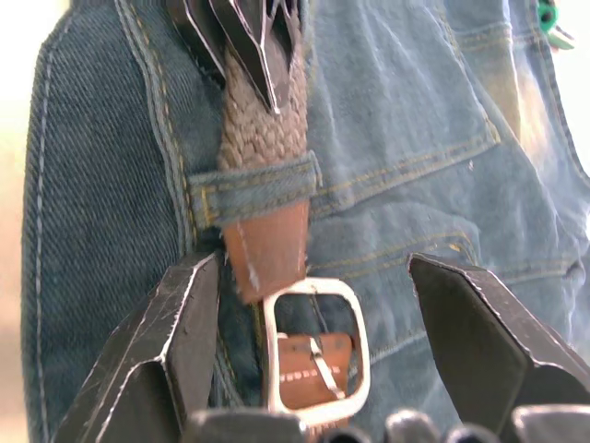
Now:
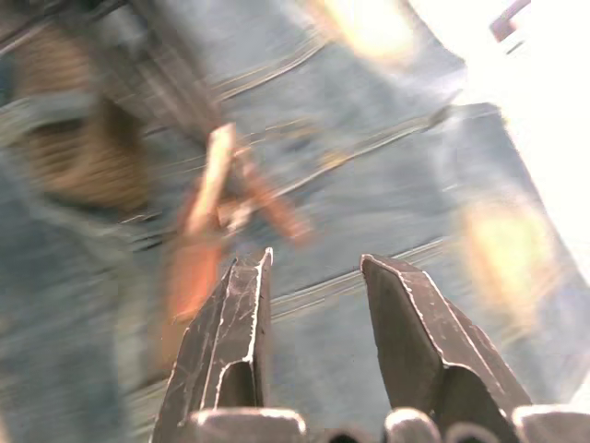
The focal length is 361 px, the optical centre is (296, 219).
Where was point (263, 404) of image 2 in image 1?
on the gripper
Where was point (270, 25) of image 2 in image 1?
[449, 104]
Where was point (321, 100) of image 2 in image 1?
[477, 213]
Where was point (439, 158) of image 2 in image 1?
[565, 323]
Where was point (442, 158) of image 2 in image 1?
[568, 323]
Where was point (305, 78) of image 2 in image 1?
[468, 181]
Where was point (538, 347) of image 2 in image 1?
out of view
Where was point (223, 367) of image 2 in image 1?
on the gripper
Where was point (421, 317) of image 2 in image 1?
on the gripper
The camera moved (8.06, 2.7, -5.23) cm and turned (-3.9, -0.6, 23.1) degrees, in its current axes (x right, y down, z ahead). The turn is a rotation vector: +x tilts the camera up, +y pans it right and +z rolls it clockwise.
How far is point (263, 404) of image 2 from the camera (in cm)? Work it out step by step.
Match in image 1: it moves with the camera, so can't triangulate
Estimated depth ≈ 6.2 cm
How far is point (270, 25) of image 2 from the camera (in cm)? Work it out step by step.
Match in image 1: (449, 104)
Lens distortion: small
Without the rotation = (449, 104) rotated by (3.9, 0.6, -23.1) degrees = (394, 22)
Shift in x = 394 − 270 = 124 px
Pixels from centre = 394 − 296 = 98 px
Depth = (focal length × move right − pixels from centre × move ahead) / shift = (361 × 8.06 − 98 × (-5.23)) / 124 = (2909.66 − (-512.54)) / 124 = 3422.2 / 124 = 27.6 cm
